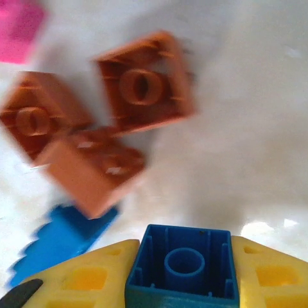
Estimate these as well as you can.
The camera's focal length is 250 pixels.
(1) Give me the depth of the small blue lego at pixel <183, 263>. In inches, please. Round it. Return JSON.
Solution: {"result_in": 3}
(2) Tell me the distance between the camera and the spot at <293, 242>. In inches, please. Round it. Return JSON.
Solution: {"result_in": 4}
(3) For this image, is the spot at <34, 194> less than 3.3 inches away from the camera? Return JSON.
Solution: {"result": false}
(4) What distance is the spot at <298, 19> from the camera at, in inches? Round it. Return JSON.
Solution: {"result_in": 4}
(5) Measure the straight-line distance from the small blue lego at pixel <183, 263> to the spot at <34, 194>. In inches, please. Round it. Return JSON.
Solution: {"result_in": 4}
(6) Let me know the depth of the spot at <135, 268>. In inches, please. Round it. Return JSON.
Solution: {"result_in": 3}
